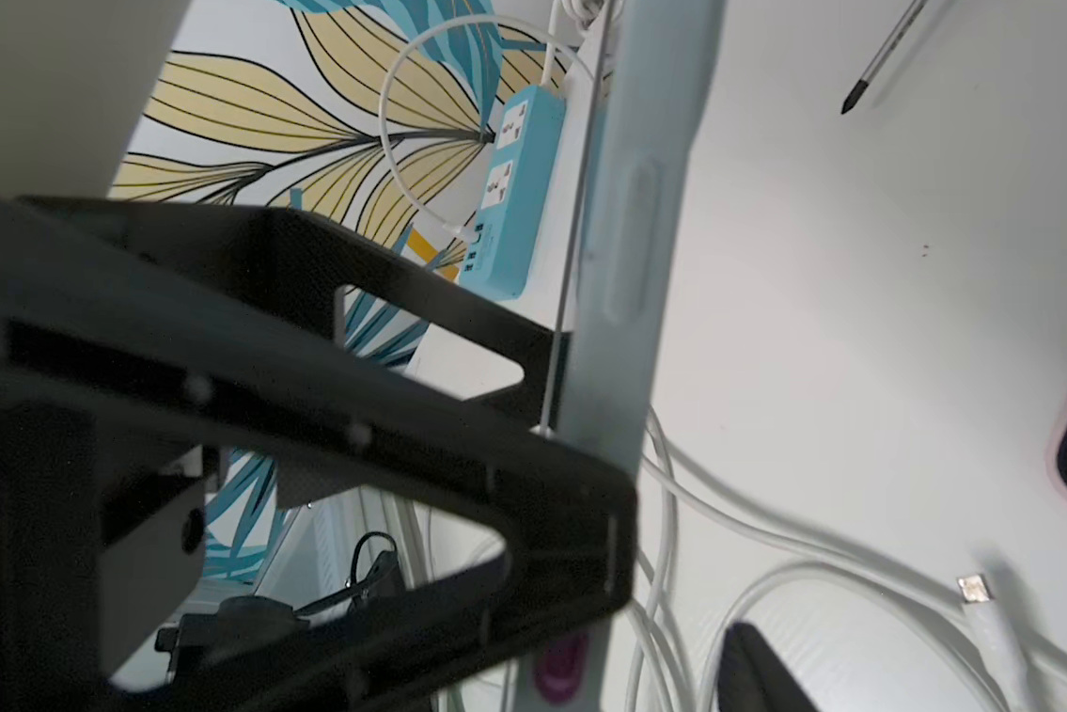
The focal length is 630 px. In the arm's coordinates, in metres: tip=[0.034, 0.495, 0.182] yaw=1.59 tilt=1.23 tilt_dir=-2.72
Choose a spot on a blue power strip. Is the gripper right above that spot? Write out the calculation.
Blue power strip: at (494, 272)
Spot straight below the gripper: (568, 654)
Error right in the picture ≈ -0.239 m
Error up in the picture ≈ 0.259 m
Picture right, in the arm's axes = (cos(yaw), sin(yaw)) = (cos(1.59), sin(1.59)) = (-0.019, 1.000)
Picture up, in the arm's axes = (-sin(yaw), cos(yaw)) = (-1.000, -0.019)
Move = error right · picture right + error up · picture up = -0.239 · (-0.019, 1.000) + 0.259 · (-1.000, -0.019) = (-0.254, -0.244) m
Target = tip + move = (0.034, 0.495) + (-0.254, -0.244) = (-0.220, 0.251) m
Length of the move = √((-0.254)² + (-0.244)²) = 0.352 m
Lined up (within 0.02 m)? 0.352 ≥ 0.02, so no
